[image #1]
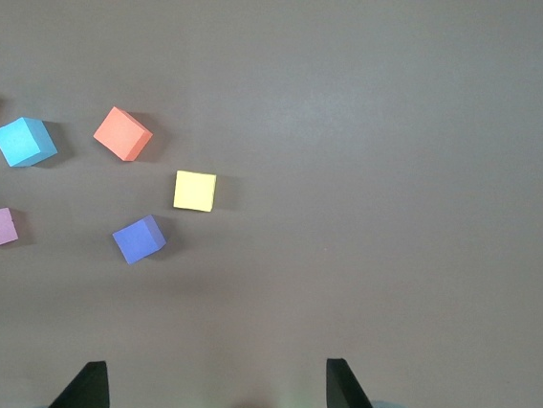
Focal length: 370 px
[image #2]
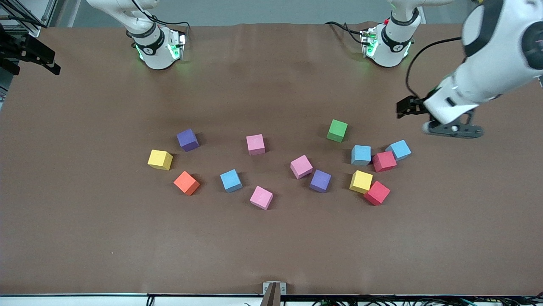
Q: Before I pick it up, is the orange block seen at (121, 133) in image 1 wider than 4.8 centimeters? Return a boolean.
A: true
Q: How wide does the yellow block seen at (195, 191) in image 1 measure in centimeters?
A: Around 6.4 centimeters across.
